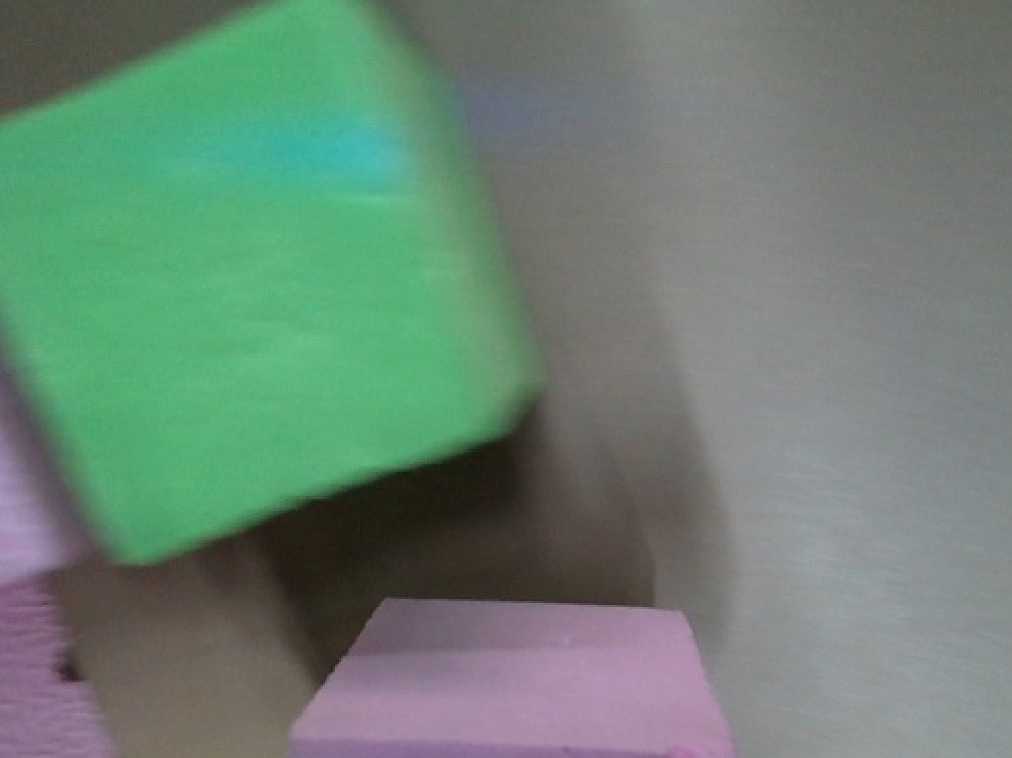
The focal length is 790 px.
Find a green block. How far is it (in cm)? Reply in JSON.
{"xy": [227, 252], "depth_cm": 10.2}
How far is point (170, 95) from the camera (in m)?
0.098
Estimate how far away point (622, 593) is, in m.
0.177
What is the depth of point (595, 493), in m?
0.171
